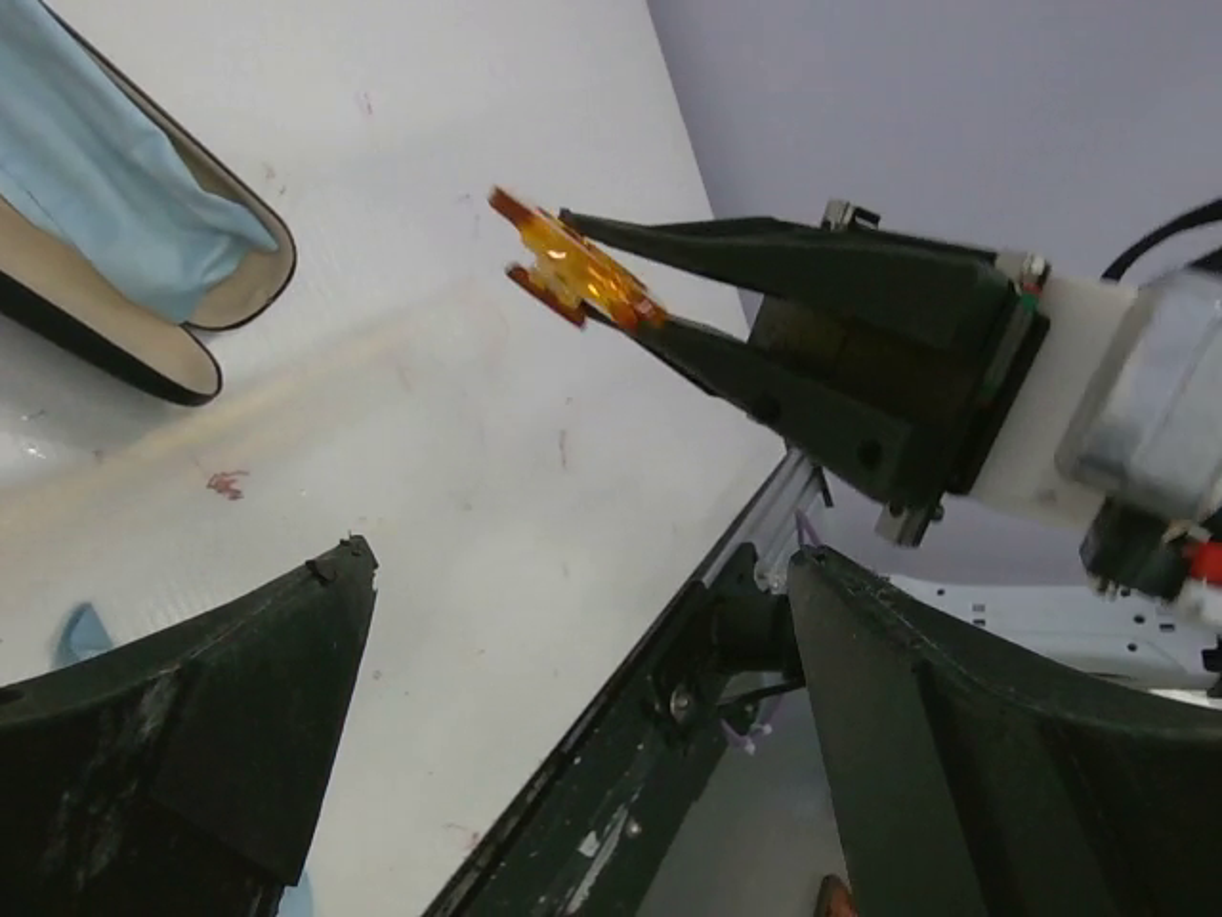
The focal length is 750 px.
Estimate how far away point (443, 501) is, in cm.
41.8
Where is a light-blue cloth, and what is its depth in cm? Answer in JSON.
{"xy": [90, 170], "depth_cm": 27.1}
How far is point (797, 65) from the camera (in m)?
0.687
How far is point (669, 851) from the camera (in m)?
0.546
